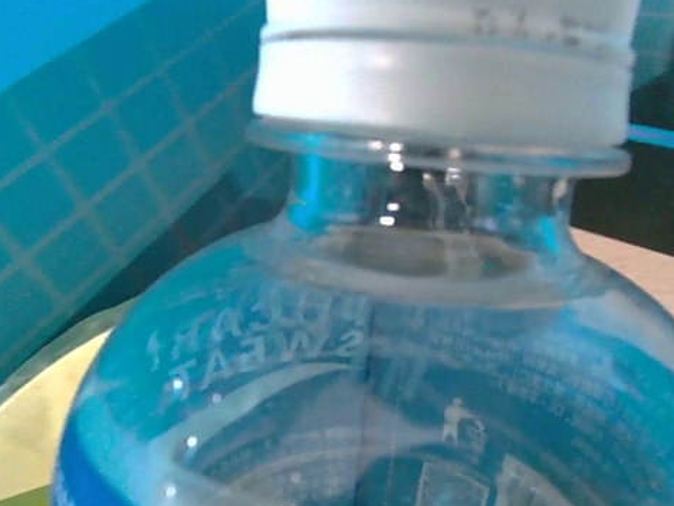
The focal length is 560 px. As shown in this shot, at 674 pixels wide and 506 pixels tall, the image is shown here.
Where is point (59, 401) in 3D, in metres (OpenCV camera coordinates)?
(-0.134, 0.072, 0.276)

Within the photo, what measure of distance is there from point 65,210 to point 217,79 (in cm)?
11.6

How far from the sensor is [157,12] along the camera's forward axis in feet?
0.957

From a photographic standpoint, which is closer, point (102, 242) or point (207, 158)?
point (102, 242)

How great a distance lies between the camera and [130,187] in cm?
30.8

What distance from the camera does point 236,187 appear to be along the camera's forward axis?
374 millimetres

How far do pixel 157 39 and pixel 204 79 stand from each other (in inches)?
1.50

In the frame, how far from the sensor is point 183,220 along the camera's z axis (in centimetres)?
34.6

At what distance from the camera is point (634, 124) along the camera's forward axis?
52.9 cm

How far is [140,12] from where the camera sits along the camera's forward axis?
0.284 meters

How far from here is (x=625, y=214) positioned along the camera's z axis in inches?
23.79

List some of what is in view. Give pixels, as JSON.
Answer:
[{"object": "white cap", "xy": [447, 10]}, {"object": "blue-label bottle", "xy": [418, 400]}]

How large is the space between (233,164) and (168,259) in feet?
0.240

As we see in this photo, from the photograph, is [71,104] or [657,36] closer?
[71,104]

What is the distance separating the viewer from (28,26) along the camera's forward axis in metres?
0.246

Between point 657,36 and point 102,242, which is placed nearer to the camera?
point 102,242

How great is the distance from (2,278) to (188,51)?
0.494 ft

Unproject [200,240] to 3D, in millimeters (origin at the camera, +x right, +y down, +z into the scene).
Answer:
(-86, -8, 361)
